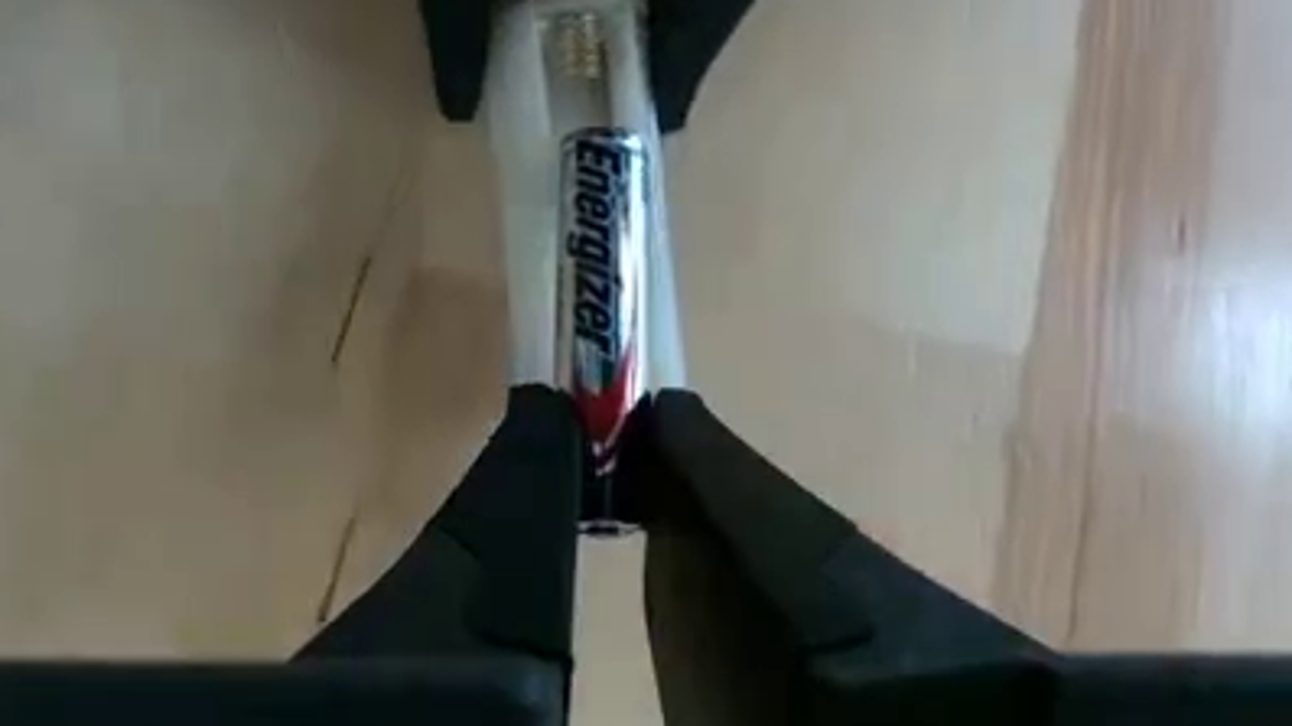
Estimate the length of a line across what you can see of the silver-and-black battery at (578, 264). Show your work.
Real span: about 1.8 cm
Edge pixels: (508, 272), (670, 255)
Span in pixels = sqrt((670 - 508)^2 + (272 - 255)^2) = 163 px
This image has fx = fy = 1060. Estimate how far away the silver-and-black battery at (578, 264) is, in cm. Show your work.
Depth = focal length * real span / span in pixels = 1060 * 1.8 / 163 = 11.7 cm
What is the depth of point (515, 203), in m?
0.119
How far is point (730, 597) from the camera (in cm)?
7.1
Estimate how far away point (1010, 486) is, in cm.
15.5
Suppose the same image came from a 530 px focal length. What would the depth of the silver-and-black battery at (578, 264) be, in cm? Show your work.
Depth = focal length * real span / span in pixels = 530 * 1.8 / 163 = 5.9 cm
